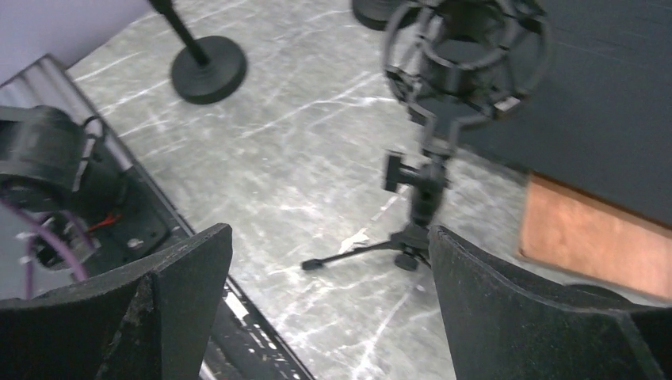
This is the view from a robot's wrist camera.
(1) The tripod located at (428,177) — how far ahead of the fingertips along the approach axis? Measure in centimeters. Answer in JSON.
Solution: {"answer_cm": 4.3}
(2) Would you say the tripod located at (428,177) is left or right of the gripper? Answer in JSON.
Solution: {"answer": "right"}
